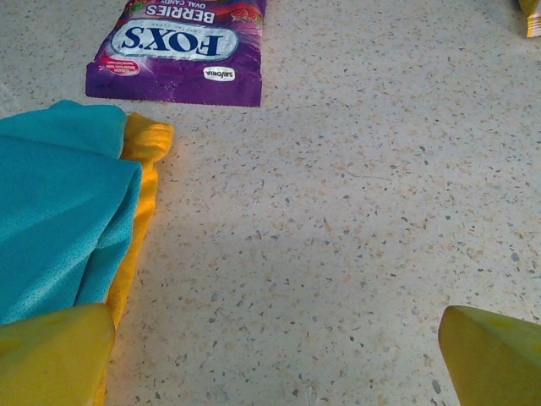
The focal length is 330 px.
> Estimate how far from the lens the spot at (181, 359) is.
approximately 0.157m
> What is the distance between the camera and the spot at (446, 216)?
approximately 0.192m
> Report the point-to-point distance between the spot at (485, 58) and the spot at (446, 216).
approximately 0.159m
> Depth to the spot at (188, 44), please.
approximately 0.246m
> Check which of the spot at (485, 58) and the spot at (128, 286) is farther from the camera.
the spot at (485, 58)
